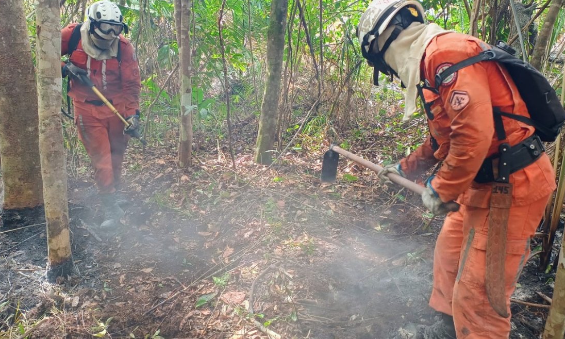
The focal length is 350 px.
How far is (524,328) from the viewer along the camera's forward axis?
255cm

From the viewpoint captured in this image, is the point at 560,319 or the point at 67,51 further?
the point at 67,51

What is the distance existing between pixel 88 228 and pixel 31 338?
158 cm

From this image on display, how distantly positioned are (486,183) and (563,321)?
0.73 meters

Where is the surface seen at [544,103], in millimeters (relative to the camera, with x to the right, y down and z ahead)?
(1381, -349, 1856)

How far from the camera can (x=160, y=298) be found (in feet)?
9.66

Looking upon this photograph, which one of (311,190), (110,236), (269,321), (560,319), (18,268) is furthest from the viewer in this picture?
(311,190)

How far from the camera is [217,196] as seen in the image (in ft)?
14.9

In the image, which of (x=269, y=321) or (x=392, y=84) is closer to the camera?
(x=269, y=321)

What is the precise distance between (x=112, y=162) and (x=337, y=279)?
132 inches

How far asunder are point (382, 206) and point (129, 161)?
4.06 meters

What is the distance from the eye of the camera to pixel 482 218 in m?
2.00

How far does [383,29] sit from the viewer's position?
6.99 ft

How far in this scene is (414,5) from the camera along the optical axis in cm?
222

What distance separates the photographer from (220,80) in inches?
244

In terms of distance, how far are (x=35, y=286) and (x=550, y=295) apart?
4153 mm

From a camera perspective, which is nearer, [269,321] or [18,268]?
[269,321]

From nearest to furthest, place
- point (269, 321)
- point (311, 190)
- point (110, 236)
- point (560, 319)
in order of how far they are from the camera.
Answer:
point (560, 319) < point (269, 321) < point (110, 236) < point (311, 190)

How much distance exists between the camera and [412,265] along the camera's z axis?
319 cm

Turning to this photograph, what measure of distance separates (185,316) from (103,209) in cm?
228

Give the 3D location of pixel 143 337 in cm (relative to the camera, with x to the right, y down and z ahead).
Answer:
(-101, 122, 257)

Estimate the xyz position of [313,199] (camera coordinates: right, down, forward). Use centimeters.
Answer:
(38, 37, 432)

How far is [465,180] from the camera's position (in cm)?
189
